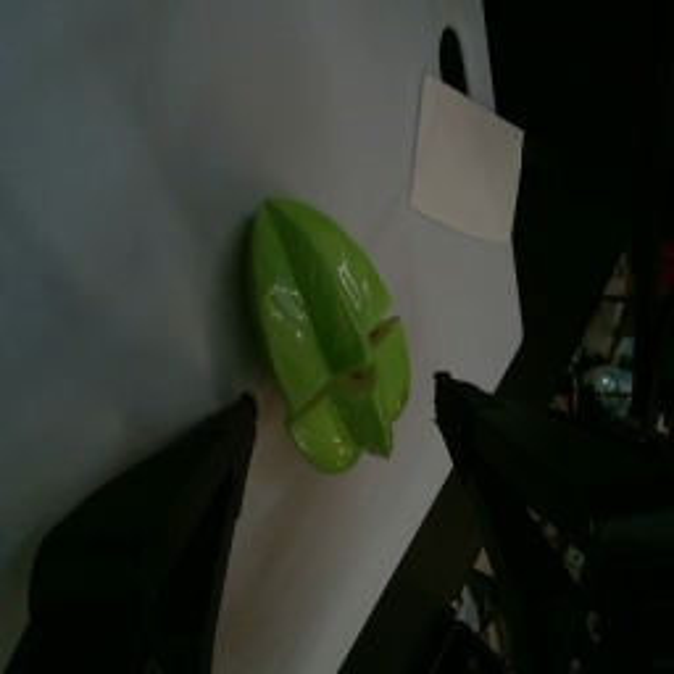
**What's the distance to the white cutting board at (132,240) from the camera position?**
10.9 cm

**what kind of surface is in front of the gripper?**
It's a smooth, pale board with a handle slot near one edge.

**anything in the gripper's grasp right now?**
no, the jaws are open and empty

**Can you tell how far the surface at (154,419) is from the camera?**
11.8 cm

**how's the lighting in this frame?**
dim, quite underexposed

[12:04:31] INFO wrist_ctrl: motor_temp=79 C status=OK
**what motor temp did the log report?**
79 C

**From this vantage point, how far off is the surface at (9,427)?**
9.7 cm

